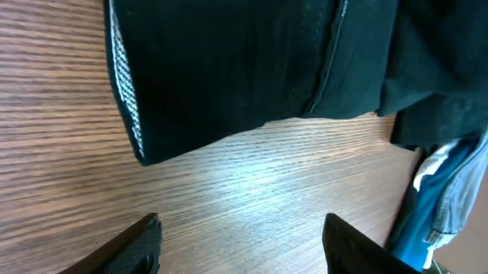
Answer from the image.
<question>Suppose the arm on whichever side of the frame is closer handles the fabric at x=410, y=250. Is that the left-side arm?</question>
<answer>no</answer>
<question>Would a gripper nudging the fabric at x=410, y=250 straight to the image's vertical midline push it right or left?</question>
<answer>left</answer>
